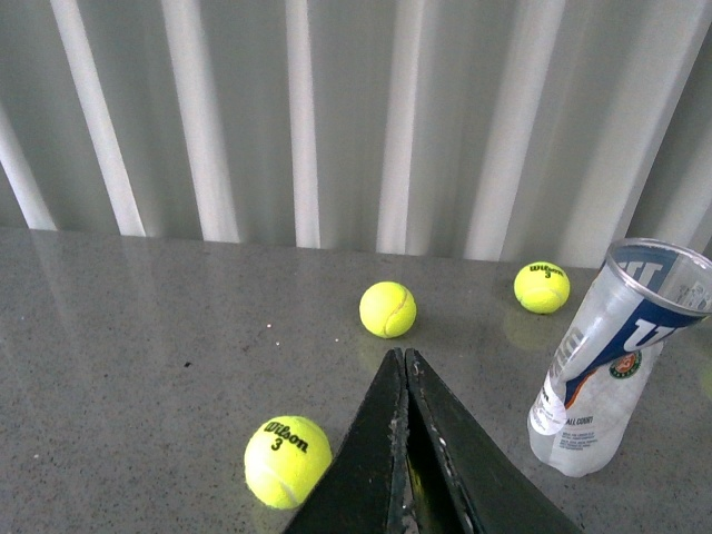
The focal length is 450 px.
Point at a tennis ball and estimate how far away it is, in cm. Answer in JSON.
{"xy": [287, 453], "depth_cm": 32.5}
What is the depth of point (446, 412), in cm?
7.7
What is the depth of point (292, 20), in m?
0.54
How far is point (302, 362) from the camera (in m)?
0.49
